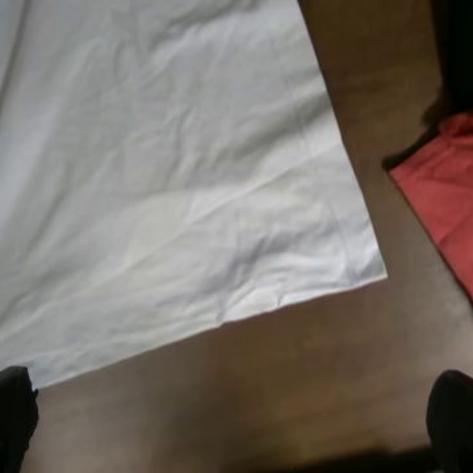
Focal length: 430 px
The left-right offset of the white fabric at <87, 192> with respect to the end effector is 12.4 cm to the left.
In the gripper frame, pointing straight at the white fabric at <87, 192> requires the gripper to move down.
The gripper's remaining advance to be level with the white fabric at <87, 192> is 27.0 cm.
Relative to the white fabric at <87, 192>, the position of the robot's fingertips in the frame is lower.
